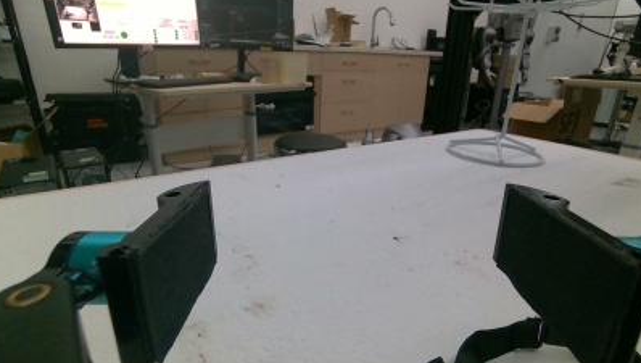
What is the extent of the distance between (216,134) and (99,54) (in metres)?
1.28

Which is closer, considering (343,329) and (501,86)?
(343,329)

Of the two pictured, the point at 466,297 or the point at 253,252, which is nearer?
the point at 466,297

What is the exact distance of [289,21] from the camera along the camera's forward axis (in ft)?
6.53

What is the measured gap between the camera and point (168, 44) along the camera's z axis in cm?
161.2

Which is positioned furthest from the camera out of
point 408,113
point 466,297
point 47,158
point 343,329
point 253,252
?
point 408,113

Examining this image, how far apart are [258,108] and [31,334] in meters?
2.82

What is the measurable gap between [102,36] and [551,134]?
7.529ft

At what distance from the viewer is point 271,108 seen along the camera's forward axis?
2.66m

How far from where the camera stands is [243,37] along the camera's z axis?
1.88 metres

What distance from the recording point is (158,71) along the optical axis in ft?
7.55

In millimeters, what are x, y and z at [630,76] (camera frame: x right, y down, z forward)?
(1597, -539, 1791)

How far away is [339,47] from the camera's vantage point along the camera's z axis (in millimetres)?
2844

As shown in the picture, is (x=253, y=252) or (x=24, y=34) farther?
(x=24, y=34)

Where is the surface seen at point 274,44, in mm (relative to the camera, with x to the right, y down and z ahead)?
(-260, -775, 1982)

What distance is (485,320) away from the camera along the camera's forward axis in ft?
0.63

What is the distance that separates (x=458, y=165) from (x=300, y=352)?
379mm

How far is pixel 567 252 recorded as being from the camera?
0.07 meters

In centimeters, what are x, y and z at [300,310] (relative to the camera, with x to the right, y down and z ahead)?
(-1.1, 7.3, 19.8)

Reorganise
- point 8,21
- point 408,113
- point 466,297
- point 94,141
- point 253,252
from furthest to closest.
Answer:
point 408,113 → point 94,141 → point 8,21 → point 253,252 → point 466,297

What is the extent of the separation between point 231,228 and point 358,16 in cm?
333.6

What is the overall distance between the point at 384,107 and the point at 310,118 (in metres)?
0.72

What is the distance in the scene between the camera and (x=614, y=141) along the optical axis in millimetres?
2742
